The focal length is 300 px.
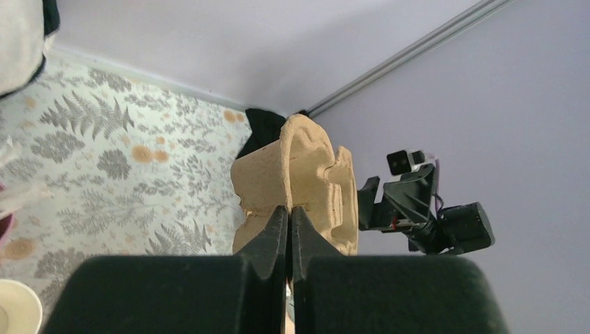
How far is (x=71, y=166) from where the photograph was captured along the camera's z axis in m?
0.512

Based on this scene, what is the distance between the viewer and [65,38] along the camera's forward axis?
549mm

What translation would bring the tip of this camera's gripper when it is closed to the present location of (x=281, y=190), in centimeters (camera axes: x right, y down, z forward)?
(-0.5, -0.9, 0.1)

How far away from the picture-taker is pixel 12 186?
446mm

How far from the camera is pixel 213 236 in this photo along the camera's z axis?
0.671 meters

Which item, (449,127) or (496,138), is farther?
(449,127)

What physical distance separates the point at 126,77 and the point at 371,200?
1.911ft

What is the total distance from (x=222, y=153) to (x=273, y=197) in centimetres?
65.2

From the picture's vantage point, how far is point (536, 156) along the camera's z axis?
661 millimetres

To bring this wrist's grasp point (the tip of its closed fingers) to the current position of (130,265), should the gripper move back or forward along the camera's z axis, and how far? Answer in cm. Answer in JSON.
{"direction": "back", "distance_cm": 11.6}

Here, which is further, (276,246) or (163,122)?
(163,122)

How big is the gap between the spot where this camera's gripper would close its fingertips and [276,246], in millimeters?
59

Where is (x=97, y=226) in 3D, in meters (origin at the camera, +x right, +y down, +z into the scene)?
(-0.342, 0.097, 0.508)

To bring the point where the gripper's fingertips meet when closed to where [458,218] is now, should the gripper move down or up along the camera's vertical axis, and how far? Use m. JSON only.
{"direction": "down", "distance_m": 0.053}

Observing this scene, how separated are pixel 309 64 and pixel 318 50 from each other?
0.175 ft

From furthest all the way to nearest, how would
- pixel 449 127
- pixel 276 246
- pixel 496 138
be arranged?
pixel 449 127, pixel 496 138, pixel 276 246

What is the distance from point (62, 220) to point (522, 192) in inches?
35.92

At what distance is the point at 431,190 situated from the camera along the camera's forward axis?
42.3 cm

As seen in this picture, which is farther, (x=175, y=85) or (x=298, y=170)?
(x=175, y=85)

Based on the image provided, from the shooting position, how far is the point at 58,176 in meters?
0.493

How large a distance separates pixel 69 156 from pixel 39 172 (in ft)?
0.171

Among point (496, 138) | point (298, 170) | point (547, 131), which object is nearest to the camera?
point (298, 170)

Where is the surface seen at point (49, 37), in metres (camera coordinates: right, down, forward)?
(-0.413, -0.223, 0.496)

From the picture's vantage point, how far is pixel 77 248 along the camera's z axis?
1.566ft

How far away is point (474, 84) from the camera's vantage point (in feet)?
2.457

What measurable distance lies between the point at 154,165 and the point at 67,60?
254 mm

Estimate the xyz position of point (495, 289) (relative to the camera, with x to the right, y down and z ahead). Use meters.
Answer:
(0.467, 0.279, 0.694)
